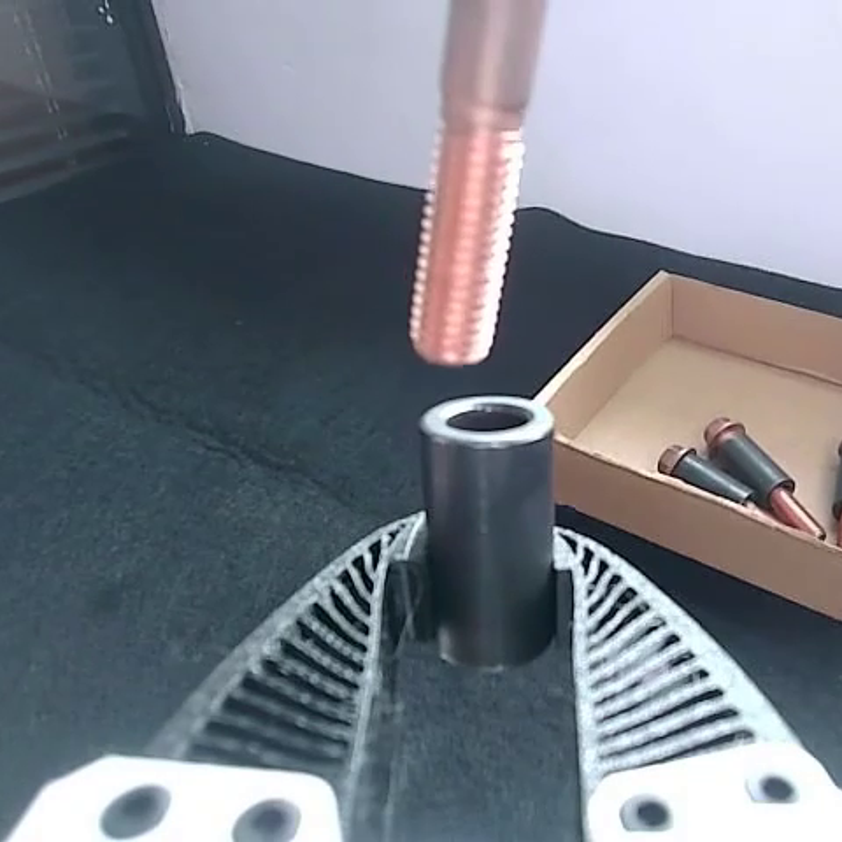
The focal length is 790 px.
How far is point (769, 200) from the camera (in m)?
0.508
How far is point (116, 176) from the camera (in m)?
0.692
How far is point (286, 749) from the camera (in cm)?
8.5
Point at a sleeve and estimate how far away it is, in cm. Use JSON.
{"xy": [483, 472], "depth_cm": 11.2}
